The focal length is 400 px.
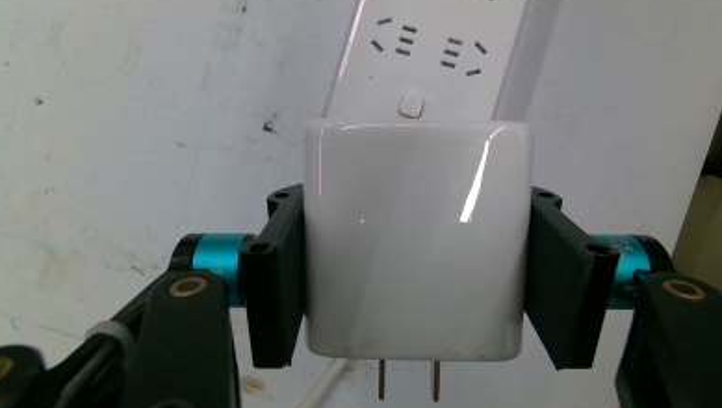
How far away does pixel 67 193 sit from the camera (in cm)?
26.9

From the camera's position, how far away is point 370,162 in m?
0.072

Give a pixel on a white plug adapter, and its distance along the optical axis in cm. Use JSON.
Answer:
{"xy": [416, 238], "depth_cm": 7.2}

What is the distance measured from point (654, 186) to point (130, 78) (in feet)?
1.089

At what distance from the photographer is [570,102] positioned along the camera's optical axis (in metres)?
0.238

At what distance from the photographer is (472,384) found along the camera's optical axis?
0.806 ft

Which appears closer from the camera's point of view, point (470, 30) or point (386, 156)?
point (386, 156)

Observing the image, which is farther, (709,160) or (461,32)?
(709,160)

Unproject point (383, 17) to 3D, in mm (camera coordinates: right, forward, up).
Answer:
(12, 219, 101)

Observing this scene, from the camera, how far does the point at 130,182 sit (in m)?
0.264

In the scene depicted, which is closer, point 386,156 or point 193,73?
point 386,156

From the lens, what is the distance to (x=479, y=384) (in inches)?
9.65

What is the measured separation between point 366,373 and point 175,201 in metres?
0.164

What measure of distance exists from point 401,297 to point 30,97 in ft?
1.017

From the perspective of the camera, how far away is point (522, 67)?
240 mm

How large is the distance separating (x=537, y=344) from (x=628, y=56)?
0.595 ft

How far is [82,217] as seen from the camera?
0.268 m

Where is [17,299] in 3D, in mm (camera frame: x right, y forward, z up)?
(-229, 274, -64)
